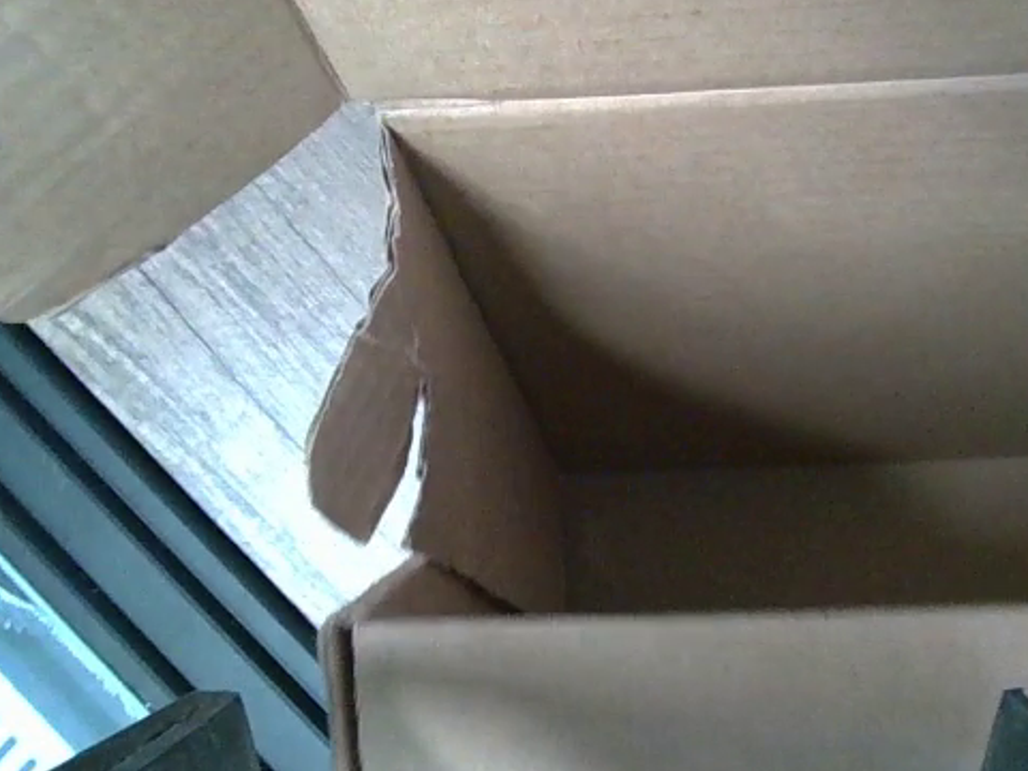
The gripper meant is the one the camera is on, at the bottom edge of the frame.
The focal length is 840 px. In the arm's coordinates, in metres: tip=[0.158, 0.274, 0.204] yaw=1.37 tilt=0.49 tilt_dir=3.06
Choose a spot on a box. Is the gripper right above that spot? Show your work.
Box: at (827, 328)
Going straight down, the gripper lands at: (623, 726)
Error right in the image ≈ 0.041 m
Error up in the image ≈ 0.064 m
Image right, in the arm's axes = (cos(yaw), sin(yaw)) = (cos(1.37), sin(1.37)) = (0.199, 0.980)
Image up, in the arm's axes = (-sin(yaw), cos(yaw)) = (-0.980, 0.199)
Move = error right * image right + error up * image up = 0.041 * (0.199, 0.980) + 0.064 * (-0.980, 0.199) = (-0.055, 0.053) m
New position = tip + move = (0.158, 0.274) + (-0.055, 0.053) = (0.103, 0.327) m
Distance to move = sqrt((-0.055)^2 + 0.053^2) = 0.076 m
Lined up (within 0.02 m)? 0.076 >= 0.02, so no
